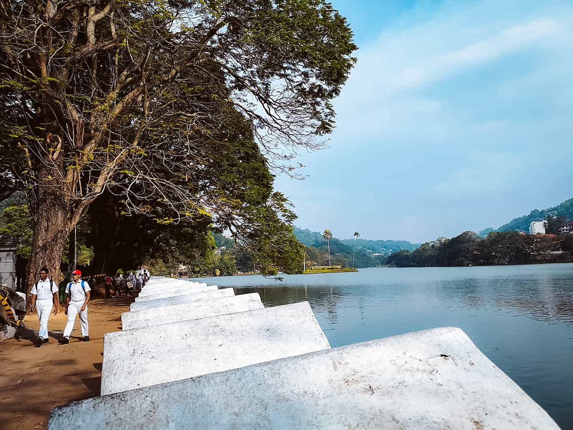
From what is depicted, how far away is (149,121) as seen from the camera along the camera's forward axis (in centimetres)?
1272

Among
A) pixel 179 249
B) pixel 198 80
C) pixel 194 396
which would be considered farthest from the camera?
pixel 179 249

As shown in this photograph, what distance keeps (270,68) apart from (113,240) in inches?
511

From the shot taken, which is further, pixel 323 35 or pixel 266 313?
pixel 323 35

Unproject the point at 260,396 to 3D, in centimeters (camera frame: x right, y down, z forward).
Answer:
(-13, 91, 213)

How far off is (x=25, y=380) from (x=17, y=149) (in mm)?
10116

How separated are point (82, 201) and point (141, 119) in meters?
3.09

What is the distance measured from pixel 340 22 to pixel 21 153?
36.2 feet

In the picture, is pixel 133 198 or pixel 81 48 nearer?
pixel 81 48

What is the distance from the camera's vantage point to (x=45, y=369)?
6.53 metres

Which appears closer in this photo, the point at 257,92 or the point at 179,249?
the point at 257,92

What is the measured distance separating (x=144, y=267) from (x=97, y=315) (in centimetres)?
3464

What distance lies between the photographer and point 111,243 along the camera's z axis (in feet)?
71.5

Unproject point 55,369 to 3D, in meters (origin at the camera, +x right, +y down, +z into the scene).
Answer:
(-3.54, 2.36, 6.50)

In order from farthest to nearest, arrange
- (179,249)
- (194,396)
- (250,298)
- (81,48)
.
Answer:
(179,249), (81,48), (250,298), (194,396)

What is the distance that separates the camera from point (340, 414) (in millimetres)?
2023

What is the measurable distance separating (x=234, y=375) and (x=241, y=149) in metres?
14.9

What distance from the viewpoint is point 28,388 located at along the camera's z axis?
18.0 feet

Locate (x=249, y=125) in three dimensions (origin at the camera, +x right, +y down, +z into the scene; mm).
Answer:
(-1446, -3453, 16375)

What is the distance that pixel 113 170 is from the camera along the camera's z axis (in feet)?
42.5

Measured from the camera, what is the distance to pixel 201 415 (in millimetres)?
2043

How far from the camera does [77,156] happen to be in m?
11.6

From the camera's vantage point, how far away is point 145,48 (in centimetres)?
1210
